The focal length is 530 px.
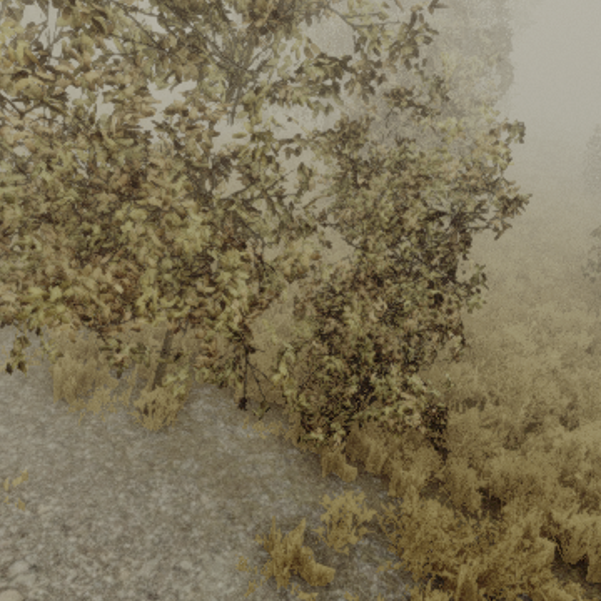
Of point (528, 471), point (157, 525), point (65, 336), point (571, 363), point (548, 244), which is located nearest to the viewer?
point (157, 525)

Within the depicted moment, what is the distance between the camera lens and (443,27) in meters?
14.8

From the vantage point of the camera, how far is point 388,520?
15.7ft

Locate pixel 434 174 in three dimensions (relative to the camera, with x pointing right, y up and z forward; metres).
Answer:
(1.28, 1.20, 5.13)

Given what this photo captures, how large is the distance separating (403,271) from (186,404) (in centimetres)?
293

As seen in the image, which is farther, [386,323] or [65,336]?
[65,336]

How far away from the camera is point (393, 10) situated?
18.1m

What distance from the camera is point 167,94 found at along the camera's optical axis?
112 ft

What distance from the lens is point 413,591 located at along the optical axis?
13.6 feet

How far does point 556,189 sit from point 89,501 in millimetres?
22879

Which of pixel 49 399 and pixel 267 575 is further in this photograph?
pixel 49 399

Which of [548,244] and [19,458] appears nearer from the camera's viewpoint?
[19,458]

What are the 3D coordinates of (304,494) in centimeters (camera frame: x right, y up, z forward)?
(4, -193, 531)

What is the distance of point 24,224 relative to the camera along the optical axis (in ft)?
14.1

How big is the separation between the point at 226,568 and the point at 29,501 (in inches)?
72.7

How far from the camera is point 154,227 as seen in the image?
4174 millimetres

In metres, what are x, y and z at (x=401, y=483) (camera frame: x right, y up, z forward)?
(1.04, -1.89, 5.55)

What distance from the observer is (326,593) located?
14.4ft

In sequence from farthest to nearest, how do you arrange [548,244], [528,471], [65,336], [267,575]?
[548,244] → [65,336] → [528,471] → [267,575]

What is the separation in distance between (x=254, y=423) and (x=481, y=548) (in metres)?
2.66

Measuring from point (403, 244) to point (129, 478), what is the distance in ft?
11.1

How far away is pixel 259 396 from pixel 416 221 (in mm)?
3159

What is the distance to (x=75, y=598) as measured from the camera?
3963 mm
